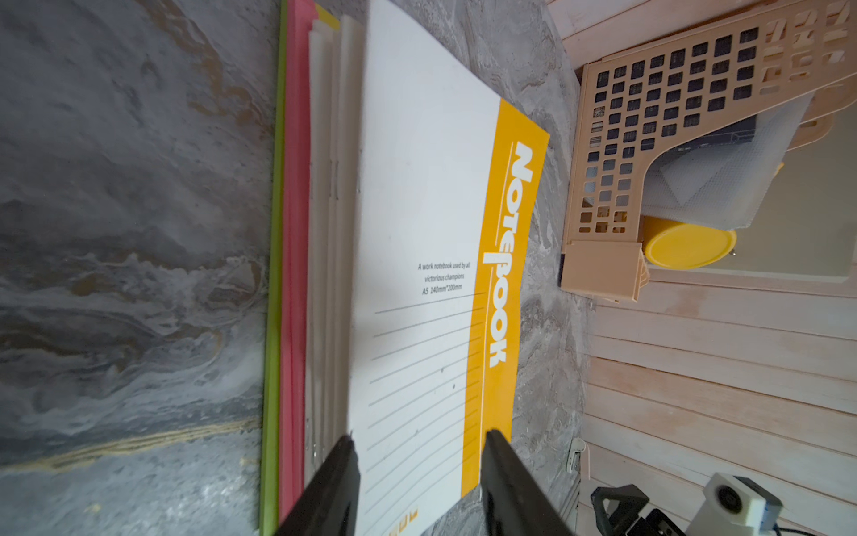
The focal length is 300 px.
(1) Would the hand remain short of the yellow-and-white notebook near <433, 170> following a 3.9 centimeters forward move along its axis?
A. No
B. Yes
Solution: B
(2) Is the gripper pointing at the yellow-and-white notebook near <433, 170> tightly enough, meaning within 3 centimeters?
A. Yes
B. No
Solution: B
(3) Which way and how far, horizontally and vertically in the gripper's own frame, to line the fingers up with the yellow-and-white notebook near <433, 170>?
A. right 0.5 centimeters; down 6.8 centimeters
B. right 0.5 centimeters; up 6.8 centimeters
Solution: B
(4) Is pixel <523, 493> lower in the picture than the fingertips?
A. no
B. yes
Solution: B
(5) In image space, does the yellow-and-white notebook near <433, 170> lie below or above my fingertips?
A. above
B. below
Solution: A
